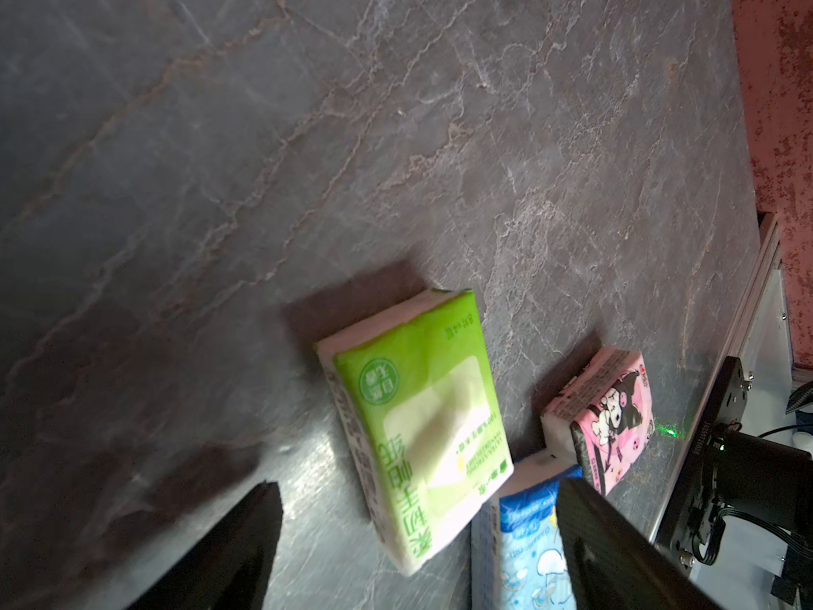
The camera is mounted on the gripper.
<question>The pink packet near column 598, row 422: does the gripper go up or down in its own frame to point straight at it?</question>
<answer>down</answer>
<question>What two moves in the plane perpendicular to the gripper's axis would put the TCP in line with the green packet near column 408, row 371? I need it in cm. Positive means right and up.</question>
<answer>(-0.3, +2.5)</answer>
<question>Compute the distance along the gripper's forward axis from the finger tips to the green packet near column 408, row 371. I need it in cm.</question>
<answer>2.0</answer>
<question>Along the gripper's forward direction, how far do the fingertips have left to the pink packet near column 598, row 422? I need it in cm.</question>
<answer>6.4</answer>
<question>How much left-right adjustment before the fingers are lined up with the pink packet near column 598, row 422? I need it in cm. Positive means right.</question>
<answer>+8.8</answer>
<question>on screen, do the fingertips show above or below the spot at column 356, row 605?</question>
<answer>above</answer>
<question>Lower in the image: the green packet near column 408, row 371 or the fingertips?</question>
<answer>the fingertips</answer>
